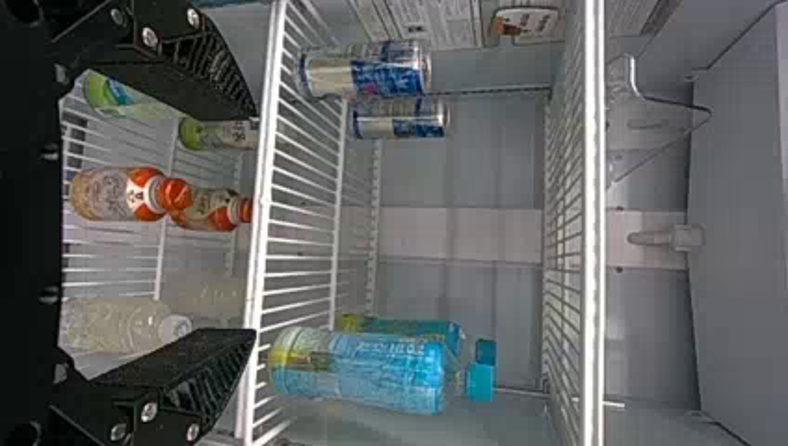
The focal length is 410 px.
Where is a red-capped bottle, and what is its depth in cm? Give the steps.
Location: (119, 194)
Endpoints: (71, 194), (190, 194)
Apparent span = 190 - 71 = 119 px
Actual span ≈ 13.8 cm
Depth = focal length · actual span / apparent span = 410 · 13.8 / 119 = 47.5 cm
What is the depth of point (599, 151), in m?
0.301
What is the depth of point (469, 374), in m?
0.349
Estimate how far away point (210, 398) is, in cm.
13.5
